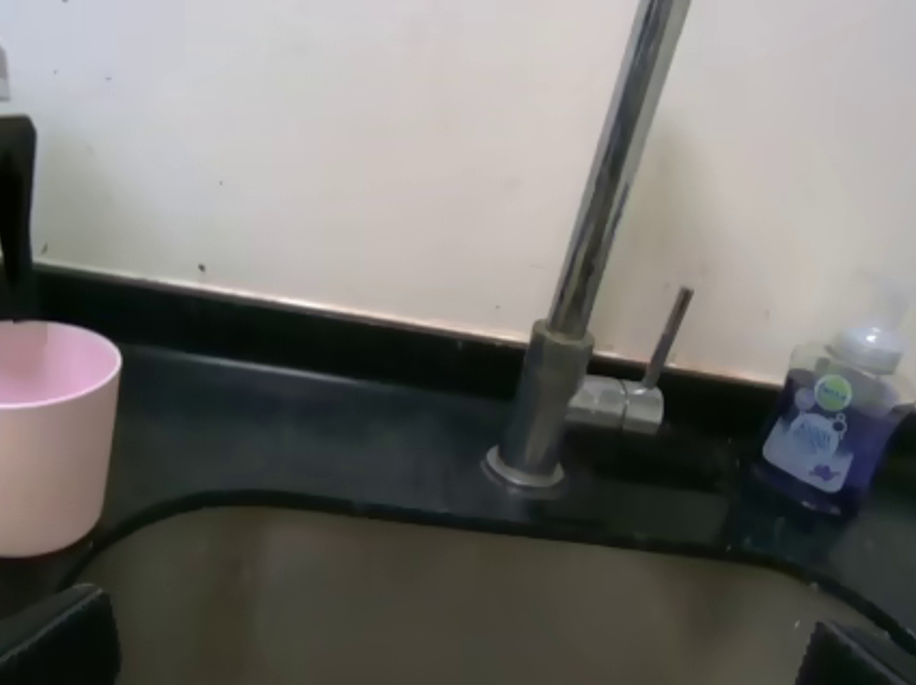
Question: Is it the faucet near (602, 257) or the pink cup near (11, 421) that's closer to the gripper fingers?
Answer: the pink cup

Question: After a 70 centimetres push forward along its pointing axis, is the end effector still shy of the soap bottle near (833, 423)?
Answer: no

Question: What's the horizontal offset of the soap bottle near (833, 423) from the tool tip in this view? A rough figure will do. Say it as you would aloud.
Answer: twenty-three centimetres right

